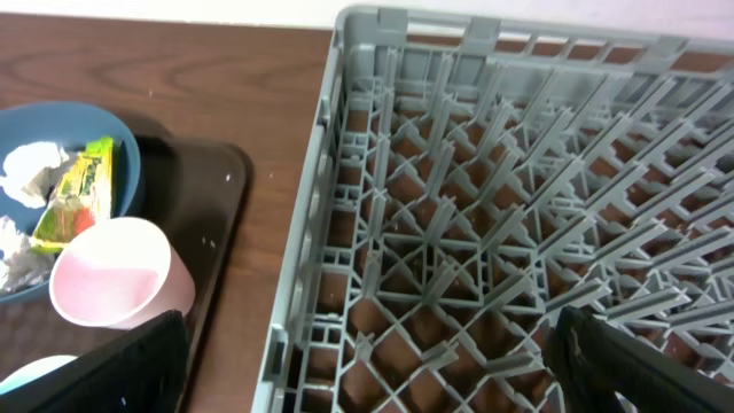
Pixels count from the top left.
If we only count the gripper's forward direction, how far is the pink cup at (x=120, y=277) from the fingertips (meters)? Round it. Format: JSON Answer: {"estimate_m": 0.16}
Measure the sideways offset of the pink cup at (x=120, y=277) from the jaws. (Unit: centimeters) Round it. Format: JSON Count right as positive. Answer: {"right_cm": -19}
